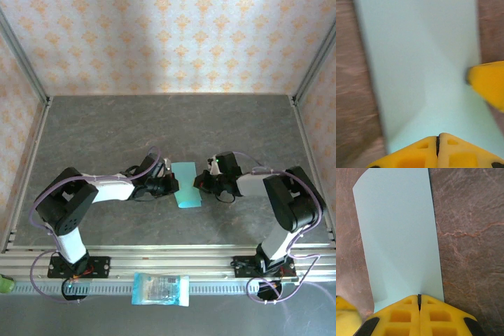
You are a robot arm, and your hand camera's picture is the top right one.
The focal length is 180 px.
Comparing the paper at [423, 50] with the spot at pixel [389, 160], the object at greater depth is the paper at [423, 50].
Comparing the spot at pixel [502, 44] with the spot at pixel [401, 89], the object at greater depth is the spot at pixel [502, 44].
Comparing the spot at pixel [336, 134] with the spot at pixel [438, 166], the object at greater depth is the spot at pixel [336, 134].
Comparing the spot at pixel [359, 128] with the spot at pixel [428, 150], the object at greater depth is the spot at pixel [359, 128].
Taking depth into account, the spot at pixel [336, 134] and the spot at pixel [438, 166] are 0.053 meters apart.
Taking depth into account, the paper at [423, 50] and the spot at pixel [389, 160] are 0.067 meters apart.
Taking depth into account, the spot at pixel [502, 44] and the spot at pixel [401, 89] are 0.119 meters apart.
